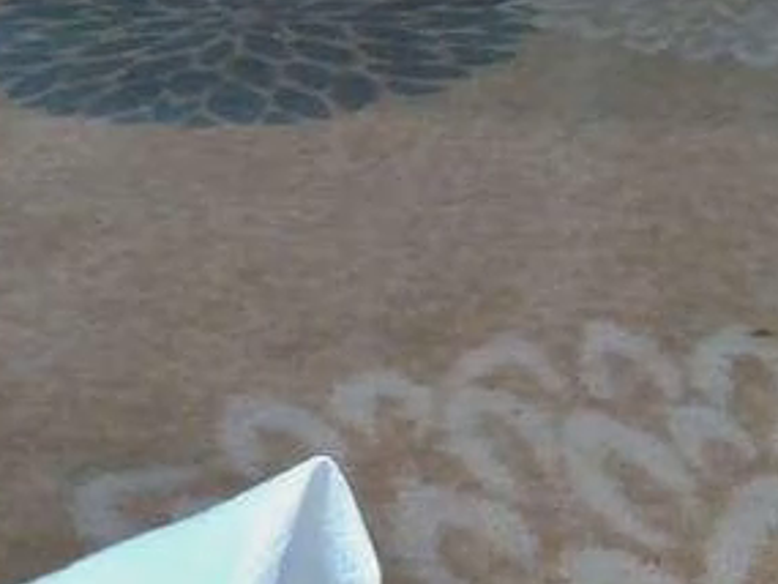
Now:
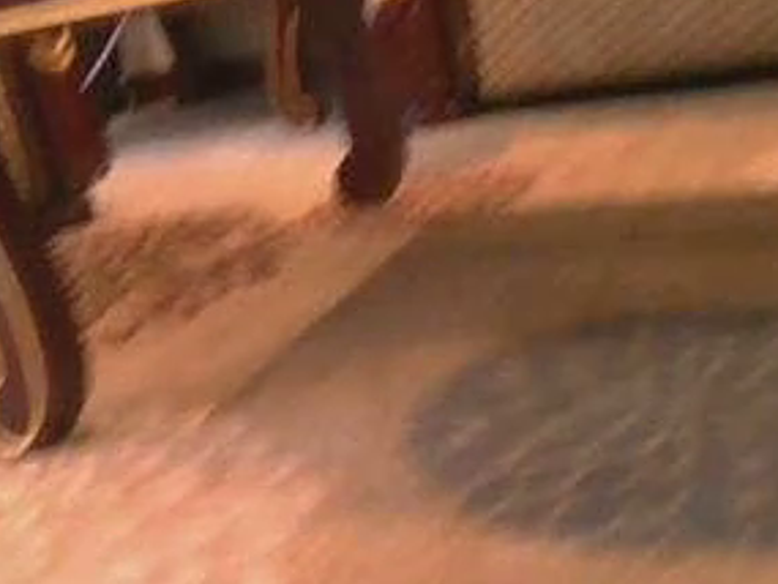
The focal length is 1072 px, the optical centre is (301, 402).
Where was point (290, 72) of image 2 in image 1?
out of view
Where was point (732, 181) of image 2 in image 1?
out of view
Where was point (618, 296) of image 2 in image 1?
out of view
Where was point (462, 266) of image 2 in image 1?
out of view
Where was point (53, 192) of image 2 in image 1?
out of view
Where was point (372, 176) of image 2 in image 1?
out of view
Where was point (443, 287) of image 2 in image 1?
out of view
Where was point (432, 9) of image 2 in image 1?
out of view
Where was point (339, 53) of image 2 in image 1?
out of view
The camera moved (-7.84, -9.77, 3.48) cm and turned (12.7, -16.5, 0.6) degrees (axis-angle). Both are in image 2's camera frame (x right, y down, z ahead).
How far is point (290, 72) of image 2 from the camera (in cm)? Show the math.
Same point in image 1: out of view, so can't triangulate
Depth by eye ≈ 202.4 cm
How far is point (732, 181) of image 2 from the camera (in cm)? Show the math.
Same point in image 1: out of view, so can't triangulate
Depth by eye ≈ 115.4 cm
